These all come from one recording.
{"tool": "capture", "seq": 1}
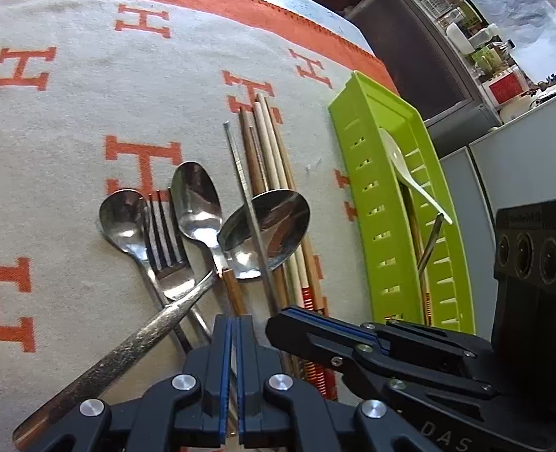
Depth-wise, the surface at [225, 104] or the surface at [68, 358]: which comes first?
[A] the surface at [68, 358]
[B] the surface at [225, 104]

A

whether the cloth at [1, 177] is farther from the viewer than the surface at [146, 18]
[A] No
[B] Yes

A

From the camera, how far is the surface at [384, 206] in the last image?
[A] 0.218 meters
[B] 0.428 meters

A

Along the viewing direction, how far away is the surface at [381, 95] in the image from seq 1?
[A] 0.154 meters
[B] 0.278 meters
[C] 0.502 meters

B

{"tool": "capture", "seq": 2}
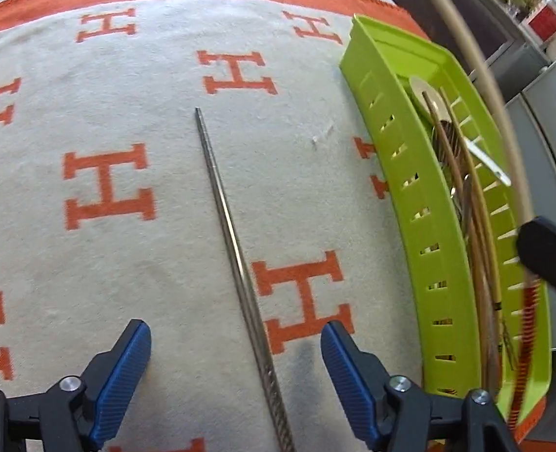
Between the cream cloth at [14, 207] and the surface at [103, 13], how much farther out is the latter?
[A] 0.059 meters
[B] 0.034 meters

A

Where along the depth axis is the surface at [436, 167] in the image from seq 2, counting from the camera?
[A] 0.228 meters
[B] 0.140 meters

B

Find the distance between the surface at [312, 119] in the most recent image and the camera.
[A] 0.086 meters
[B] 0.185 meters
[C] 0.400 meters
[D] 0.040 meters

B

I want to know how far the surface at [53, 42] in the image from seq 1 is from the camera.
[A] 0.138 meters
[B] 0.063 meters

A

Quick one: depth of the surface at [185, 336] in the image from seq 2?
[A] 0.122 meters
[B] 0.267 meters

A

